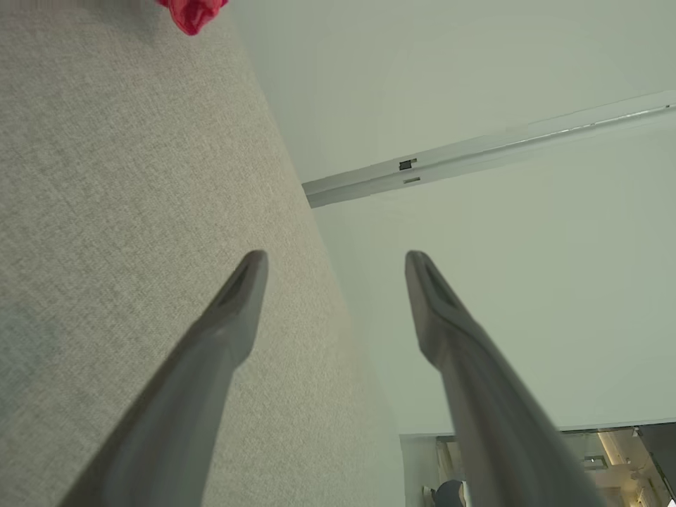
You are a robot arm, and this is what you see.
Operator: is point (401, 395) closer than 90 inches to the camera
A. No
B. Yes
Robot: B.
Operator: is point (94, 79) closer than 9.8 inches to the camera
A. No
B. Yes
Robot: B.
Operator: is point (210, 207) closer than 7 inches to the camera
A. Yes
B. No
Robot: B.
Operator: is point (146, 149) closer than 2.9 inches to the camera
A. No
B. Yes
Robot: A.
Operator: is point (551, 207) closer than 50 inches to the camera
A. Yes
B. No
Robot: A.
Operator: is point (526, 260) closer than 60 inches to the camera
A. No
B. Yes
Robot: B.
